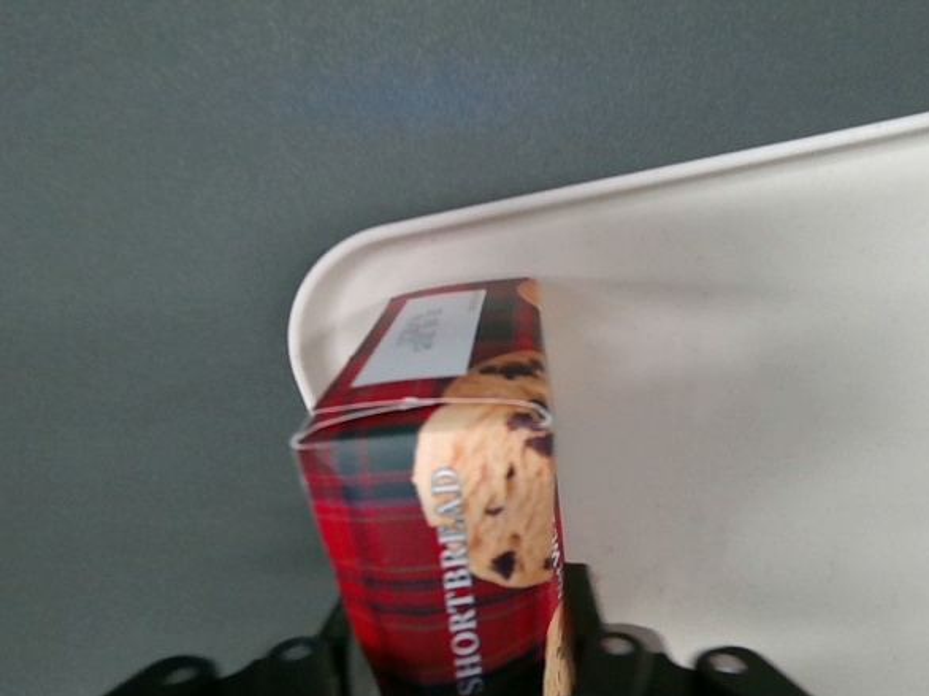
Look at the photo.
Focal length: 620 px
For pointing at the box seen at (452, 506), the required shift in the wrist image is up.
